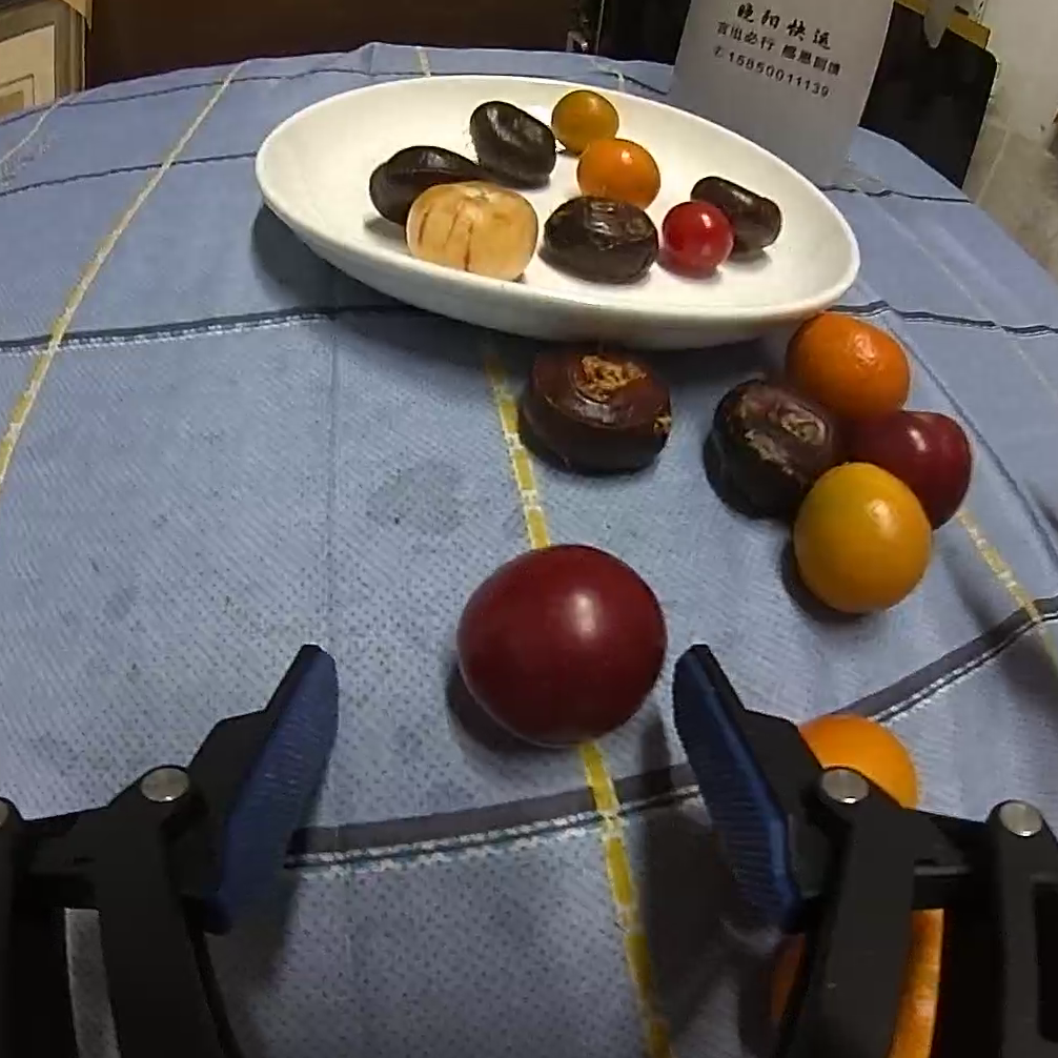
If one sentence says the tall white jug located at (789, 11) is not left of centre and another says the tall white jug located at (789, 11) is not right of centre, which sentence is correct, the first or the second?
the first
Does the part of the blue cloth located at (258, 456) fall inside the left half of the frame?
yes
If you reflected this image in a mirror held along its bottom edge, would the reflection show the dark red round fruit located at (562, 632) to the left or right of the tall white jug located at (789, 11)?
left
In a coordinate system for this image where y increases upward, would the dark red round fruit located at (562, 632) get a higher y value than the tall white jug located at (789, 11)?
no
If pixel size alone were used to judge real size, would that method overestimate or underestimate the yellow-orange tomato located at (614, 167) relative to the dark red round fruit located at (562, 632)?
underestimate
